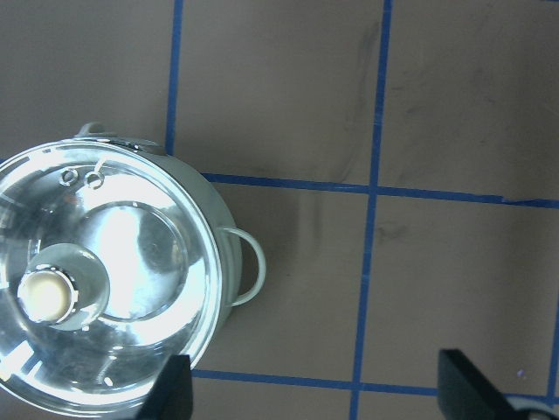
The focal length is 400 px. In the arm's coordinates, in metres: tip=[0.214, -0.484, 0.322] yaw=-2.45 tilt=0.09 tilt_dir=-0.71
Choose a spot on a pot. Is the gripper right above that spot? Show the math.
Pot: pixel (120, 260)
Where the gripper would land: (297, 257)
Error right in the image ≈ -0.188 m
Error up in the image ≈ 0.009 m
Image right, in the arm's axes = (cos(yaw), sin(yaw)) = (cos(-2.45), sin(-2.45)) = (-0.770, -0.638)
Image up, in the arm's axes = (-sin(yaw), cos(yaw)) = (0.638, -0.770)
Move = error right × image right + error up × image up = -0.188 × (-0.770, -0.638) + 0.009 × (0.638, -0.770) = (0.151, 0.113) m
Goal = tip + move = (0.214, -0.484) + (0.151, 0.113) = (0.365, -0.371) m
Length of the move = √(0.151² + 0.113²) = 0.189 m
Lined up (within 0.02 m)? 0.189 ≥ 0.02, so no
